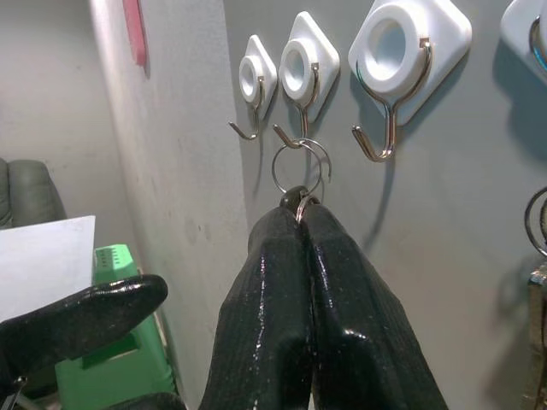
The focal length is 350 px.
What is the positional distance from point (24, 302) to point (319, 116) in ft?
2.450

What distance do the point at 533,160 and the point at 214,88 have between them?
0.274 meters

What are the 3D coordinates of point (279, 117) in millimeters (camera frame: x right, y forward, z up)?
(5, 207, 49)

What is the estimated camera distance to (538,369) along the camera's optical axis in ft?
0.305

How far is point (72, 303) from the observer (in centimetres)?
16.5

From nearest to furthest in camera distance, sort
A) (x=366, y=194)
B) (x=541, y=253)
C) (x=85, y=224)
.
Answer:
(x=541, y=253) → (x=366, y=194) → (x=85, y=224)

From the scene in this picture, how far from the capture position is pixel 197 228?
53.3 cm

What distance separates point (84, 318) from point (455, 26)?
0.622ft

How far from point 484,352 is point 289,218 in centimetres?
7.8

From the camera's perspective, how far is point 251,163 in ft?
0.872

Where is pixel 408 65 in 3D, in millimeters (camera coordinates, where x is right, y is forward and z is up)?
(45, 113, 44)

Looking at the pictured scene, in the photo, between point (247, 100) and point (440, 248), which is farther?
point (247, 100)

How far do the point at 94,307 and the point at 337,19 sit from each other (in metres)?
0.170

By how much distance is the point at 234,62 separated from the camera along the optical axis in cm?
25.6

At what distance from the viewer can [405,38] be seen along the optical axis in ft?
0.364

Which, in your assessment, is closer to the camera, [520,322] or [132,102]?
[520,322]

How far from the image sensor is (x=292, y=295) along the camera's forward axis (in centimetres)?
6.2

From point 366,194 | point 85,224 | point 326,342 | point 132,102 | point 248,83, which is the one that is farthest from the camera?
point 85,224

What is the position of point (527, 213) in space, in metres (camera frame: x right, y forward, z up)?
(0.066, 0.089, -0.003)

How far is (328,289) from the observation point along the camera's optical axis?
6.4cm

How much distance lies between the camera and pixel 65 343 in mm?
166

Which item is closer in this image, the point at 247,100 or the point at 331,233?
the point at 331,233
